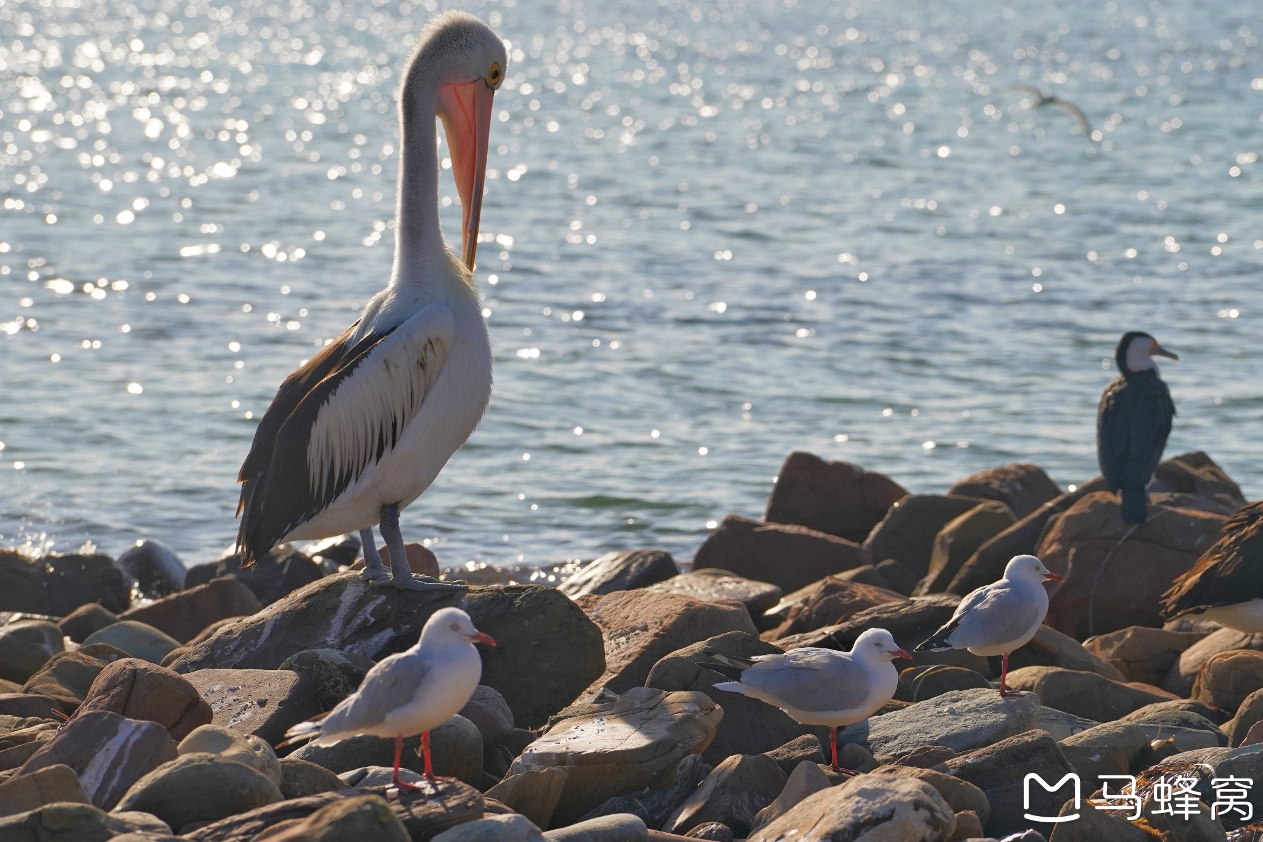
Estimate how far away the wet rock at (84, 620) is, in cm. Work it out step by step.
Endpoints: (64, 634), (106, 609)
Physical size: about 31.4 cm
Apparent size = sqrt((106 - 64)^2 + (634 - 609)^2) = 49 px
Focal length: about 3060 px
Depth = focal length * physical size / apparent size = 3060 * 31.4 / 49 = 1960.9 cm
